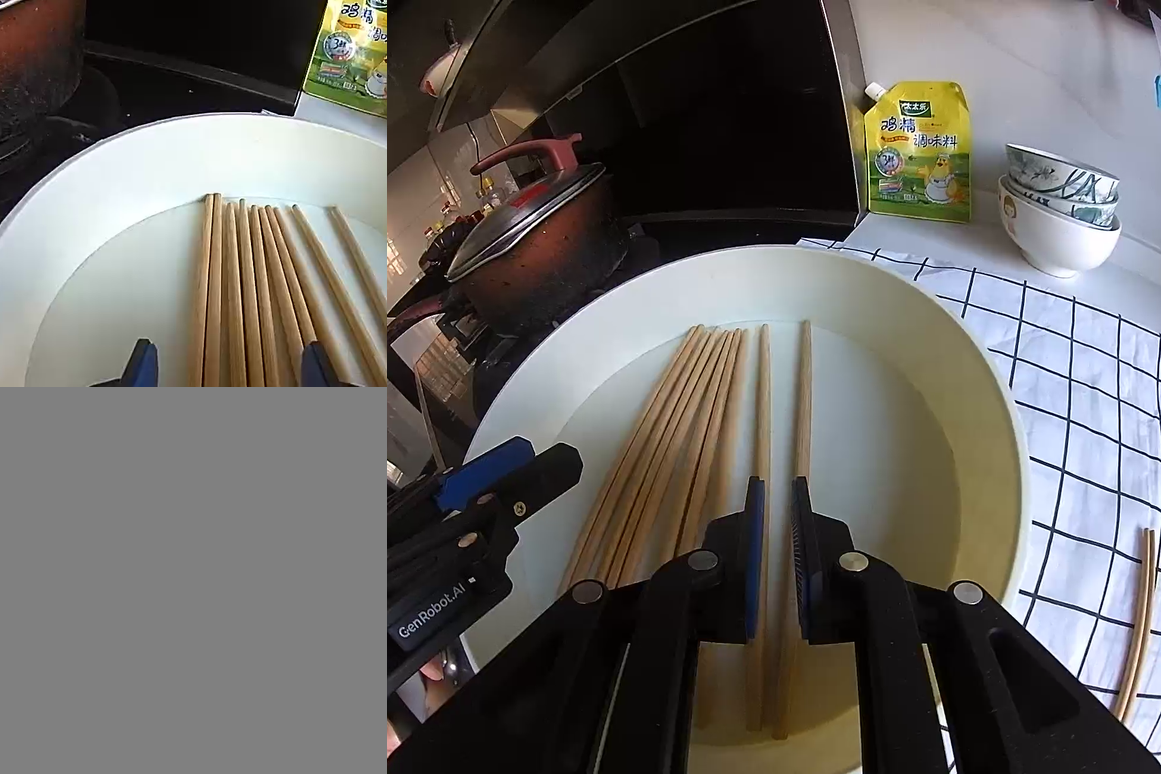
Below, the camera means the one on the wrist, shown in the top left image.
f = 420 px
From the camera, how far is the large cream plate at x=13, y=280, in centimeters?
Roughly 15.5 centimeters.

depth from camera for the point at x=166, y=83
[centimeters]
Roughly 45.0 centimeters.

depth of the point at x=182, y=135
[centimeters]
Roughly 22.8 centimeters.

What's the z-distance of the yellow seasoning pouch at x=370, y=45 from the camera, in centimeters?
Roughly 44.6 centimeters.

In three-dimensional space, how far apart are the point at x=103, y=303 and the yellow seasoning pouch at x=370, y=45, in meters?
Roughly 0.426 meters.

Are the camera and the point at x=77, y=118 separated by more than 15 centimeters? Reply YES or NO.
YES.

